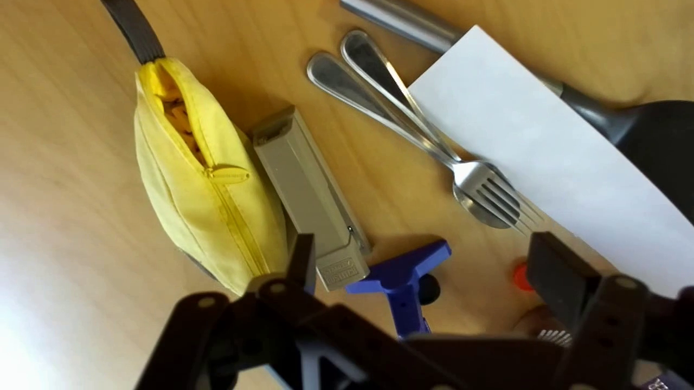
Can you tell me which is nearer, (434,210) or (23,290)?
(434,210)

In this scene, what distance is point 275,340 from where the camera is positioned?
0.380 ft

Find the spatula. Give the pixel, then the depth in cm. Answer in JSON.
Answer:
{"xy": [663, 146], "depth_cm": 29.4}

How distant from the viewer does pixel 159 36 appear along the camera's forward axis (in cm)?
27.3

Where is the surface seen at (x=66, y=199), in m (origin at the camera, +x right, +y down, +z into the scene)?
(-0.230, 0.001, 0.324)

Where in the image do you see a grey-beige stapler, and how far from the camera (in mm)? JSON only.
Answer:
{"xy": [309, 189], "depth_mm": 276}

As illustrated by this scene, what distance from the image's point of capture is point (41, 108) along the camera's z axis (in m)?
0.290

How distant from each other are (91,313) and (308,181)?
0.268 meters

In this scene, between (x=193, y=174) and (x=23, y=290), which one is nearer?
(x=193, y=174)

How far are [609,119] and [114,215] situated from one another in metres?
0.393

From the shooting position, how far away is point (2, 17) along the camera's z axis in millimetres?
264

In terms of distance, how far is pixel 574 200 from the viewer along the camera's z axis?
32.1 centimetres

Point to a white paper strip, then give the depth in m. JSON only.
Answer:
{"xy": [564, 146], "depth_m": 0.290}

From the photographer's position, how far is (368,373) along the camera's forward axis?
0.077 m

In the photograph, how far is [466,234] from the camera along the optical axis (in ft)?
1.145

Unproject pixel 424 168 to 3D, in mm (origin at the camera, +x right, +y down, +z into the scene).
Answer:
(61, -24, 321)

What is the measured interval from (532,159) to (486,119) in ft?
0.172

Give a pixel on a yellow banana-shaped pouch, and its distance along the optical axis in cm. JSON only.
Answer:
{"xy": [211, 179], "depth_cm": 26.9}

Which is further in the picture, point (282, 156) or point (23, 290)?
point (23, 290)

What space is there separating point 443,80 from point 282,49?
0.115 m

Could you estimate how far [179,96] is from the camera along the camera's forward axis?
0.790 feet
